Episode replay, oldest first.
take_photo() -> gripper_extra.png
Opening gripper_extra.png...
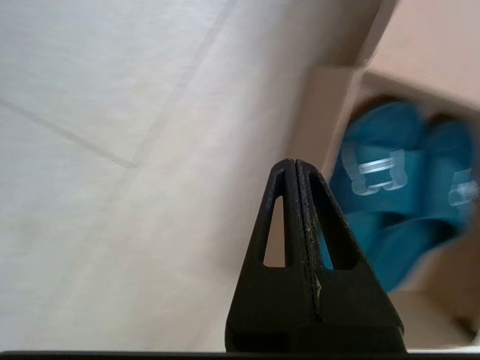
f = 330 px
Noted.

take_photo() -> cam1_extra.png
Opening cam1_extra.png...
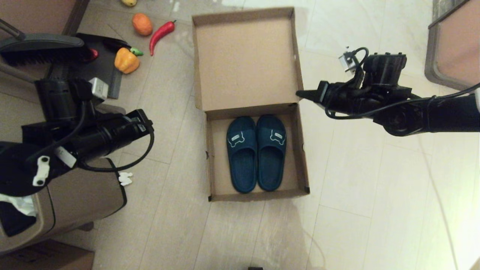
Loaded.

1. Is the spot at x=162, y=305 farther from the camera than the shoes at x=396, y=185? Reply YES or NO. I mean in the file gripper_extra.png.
YES
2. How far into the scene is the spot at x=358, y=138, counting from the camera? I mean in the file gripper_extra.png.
About 0.394 m
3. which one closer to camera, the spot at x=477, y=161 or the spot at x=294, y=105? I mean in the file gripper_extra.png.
The spot at x=294, y=105
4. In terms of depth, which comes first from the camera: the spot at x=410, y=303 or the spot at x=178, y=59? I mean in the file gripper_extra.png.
The spot at x=178, y=59
